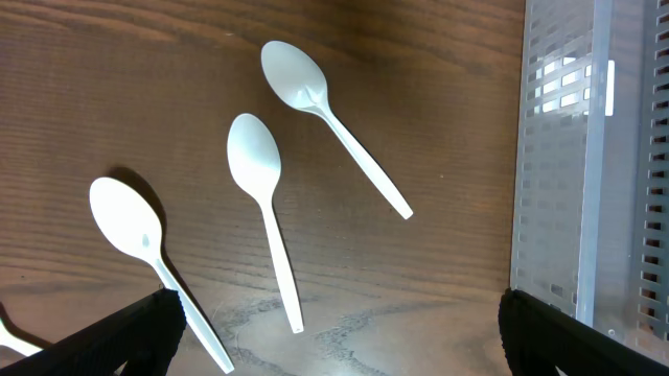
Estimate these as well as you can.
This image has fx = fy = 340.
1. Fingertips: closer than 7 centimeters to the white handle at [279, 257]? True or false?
false
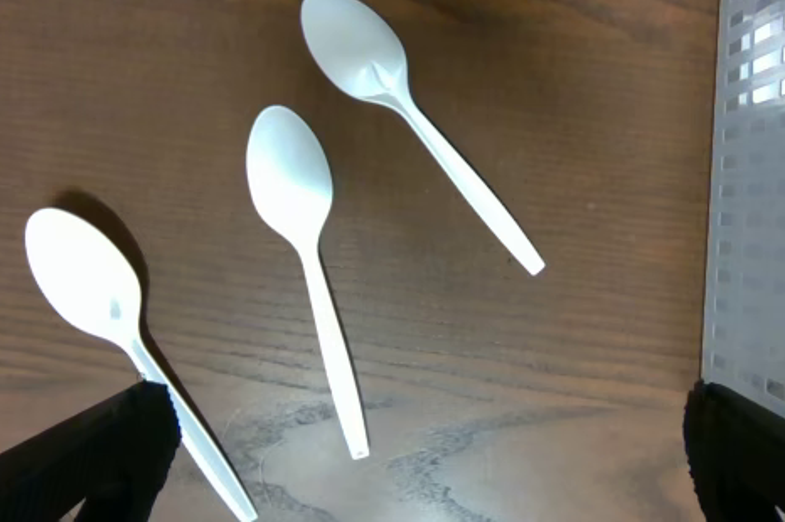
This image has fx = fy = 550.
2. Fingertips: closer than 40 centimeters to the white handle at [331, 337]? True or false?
true
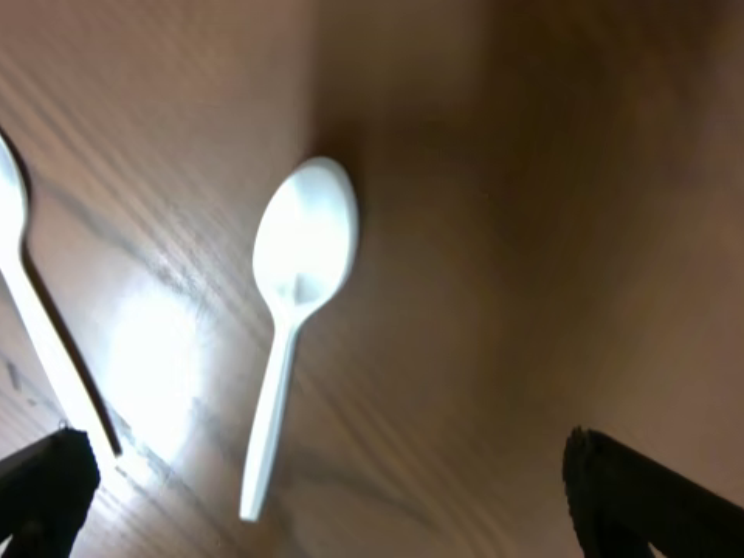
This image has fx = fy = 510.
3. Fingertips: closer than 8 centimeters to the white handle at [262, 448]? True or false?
false
